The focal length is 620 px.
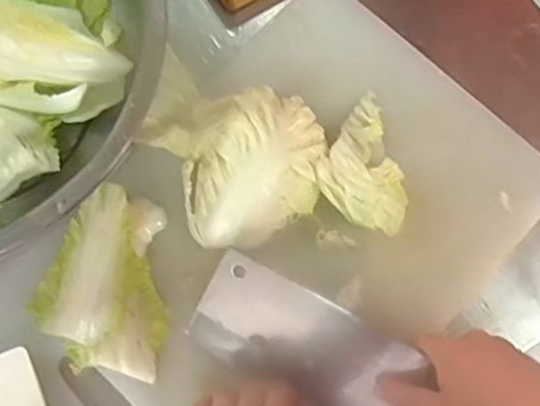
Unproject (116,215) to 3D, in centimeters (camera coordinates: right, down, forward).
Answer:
(-13.1, 1.1, 52.9)

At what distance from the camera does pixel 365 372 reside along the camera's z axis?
504 millimetres

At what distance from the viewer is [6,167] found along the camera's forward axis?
52.9cm

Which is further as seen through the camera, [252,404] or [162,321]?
[162,321]

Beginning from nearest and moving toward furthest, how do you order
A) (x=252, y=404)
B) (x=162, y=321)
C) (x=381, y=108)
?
1. (x=252, y=404)
2. (x=162, y=321)
3. (x=381, y=108)

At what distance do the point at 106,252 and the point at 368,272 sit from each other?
22.8 cm

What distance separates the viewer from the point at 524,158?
23.15 inches

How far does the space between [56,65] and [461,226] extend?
38.4 centimetres

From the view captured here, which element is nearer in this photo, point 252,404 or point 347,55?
point 252,404

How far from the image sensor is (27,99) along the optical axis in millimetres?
547

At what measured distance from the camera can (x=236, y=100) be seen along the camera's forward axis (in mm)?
540

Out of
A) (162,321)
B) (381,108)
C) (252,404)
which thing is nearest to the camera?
(252,404)

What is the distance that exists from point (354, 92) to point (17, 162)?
1.034 ft

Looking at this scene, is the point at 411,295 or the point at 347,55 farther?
the point at 347,55

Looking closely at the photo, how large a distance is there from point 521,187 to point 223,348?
31.2 centimetres

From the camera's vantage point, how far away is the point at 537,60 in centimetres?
63.0

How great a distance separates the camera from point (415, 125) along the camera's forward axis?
1.938ft

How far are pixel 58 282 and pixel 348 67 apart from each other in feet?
1.100

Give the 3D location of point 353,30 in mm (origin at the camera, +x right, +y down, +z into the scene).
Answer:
(81, -168, 609)

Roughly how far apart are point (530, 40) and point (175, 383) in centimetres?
48.3

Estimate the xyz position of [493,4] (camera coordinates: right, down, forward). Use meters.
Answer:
(0.232, -0.206, 0.650)

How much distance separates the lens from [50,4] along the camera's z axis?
60.9cm

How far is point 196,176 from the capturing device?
21.04 inches
